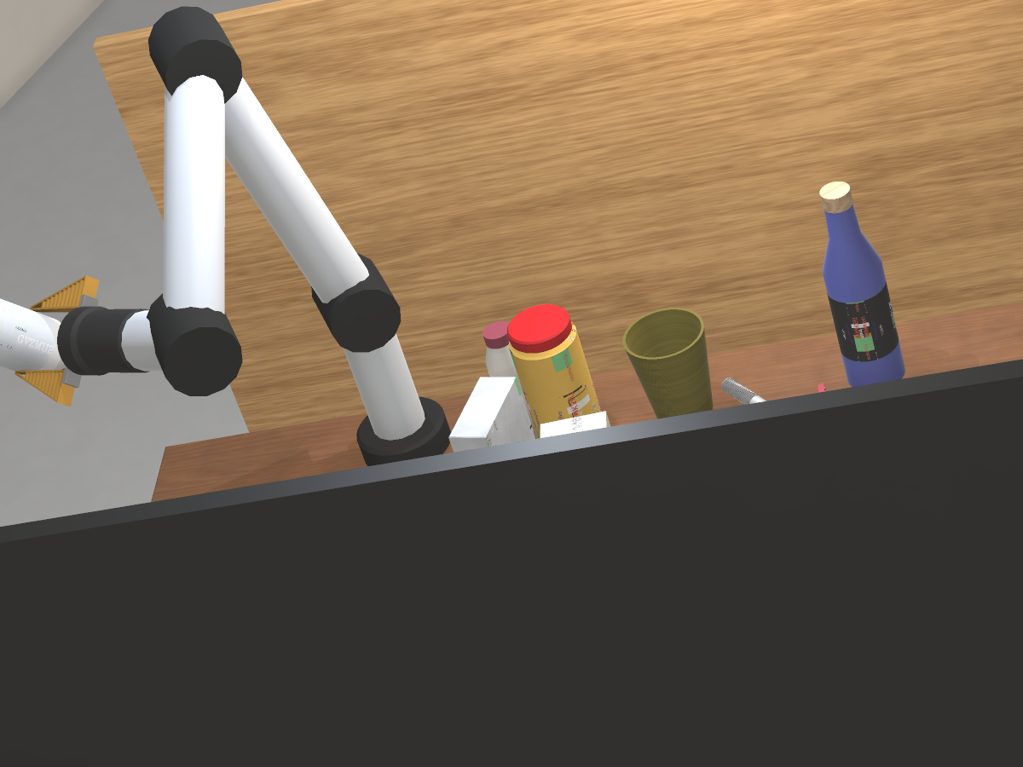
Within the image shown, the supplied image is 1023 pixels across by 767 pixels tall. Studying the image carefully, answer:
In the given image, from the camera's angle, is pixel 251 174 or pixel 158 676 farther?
pixel 251 174

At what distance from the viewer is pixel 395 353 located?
9.151ft

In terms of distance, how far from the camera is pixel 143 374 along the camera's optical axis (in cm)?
449.5

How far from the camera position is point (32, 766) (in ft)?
7.30

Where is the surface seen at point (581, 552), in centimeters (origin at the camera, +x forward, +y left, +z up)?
(204.5, -5.3, -12.8)

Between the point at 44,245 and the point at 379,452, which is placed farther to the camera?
the point at 44,245

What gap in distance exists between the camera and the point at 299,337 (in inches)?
127.77

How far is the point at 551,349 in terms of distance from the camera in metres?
2.73

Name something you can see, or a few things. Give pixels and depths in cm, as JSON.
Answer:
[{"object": "bottle", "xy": [858, 295], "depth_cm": 267.8}, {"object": "cup", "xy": [671, 360], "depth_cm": 271.8}]

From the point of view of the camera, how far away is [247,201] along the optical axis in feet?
10.27

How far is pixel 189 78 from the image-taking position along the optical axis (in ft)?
8.32

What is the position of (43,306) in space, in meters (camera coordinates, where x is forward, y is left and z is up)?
(2.658, 0.460, 0.076)

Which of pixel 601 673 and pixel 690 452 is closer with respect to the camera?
pixel 690 452

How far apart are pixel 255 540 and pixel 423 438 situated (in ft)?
2.55

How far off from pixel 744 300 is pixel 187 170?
34.66 inches

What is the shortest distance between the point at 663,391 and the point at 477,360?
0.54 meters

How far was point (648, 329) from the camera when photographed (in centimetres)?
278.6

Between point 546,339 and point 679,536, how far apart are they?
0.71m
